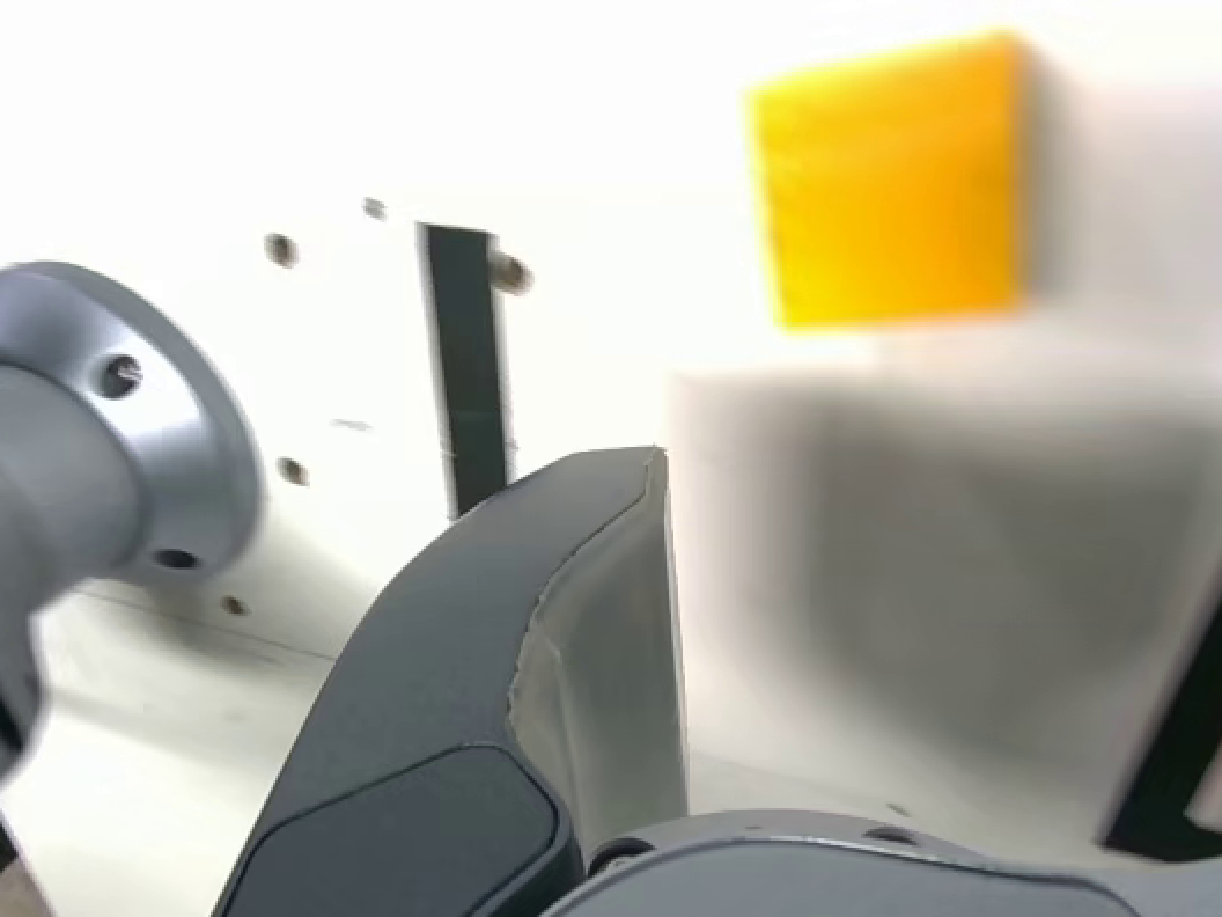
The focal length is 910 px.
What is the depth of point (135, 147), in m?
0.225
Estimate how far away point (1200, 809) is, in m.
0.231
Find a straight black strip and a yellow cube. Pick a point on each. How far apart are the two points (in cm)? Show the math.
Straight black strip: pixel (459, 279), depth: about 21.7 cm
Yellow cube: pixel (885, 151), depth: about 14.2 cm
Offset across the image: about 8.3 cm
Depth offset = 21.7 - 14.2 = 7.5 cm
Distance = sqrt(offset across the image^2 + depth offset^2) = sqrt(8.3^2 + 7.5^2) = 11.2 cm
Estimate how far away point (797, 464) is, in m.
0.215
